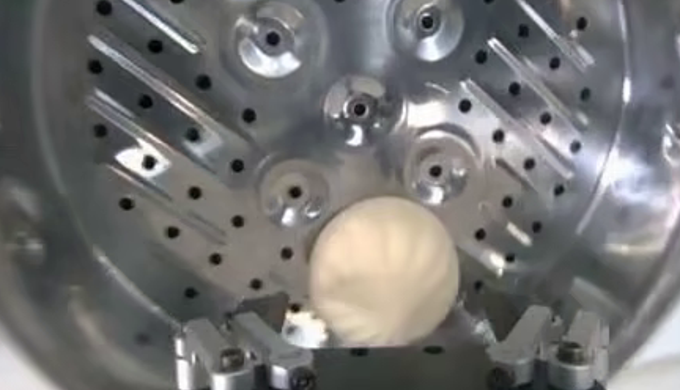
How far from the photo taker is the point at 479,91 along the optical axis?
0.256 meters

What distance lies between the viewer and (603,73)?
257mm

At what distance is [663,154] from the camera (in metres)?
0.242

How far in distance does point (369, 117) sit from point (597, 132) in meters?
0.124

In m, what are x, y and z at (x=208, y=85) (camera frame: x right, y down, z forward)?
(-0.059, -0.049, 0.238)

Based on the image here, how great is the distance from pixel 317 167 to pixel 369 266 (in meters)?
0.054

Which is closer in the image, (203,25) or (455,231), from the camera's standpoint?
(203,25)

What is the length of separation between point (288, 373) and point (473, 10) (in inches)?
7.34

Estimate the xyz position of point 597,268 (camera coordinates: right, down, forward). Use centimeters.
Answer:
(13.3, 3.8, 26.0)

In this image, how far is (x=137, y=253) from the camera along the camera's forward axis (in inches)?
10.05

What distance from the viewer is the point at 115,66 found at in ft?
0.754

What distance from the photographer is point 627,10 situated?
0.242 m

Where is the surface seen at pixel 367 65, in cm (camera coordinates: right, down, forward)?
(1.3, -6.1, 24.4)

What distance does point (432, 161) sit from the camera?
26.2 centimetres

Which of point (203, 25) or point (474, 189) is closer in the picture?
point (203, 25)

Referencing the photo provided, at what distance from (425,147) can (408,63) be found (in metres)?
0.042

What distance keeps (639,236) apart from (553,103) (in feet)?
0.260

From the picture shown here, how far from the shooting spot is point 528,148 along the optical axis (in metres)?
0.268

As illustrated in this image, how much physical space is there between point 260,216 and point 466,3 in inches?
5.63

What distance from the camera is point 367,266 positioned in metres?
0.251
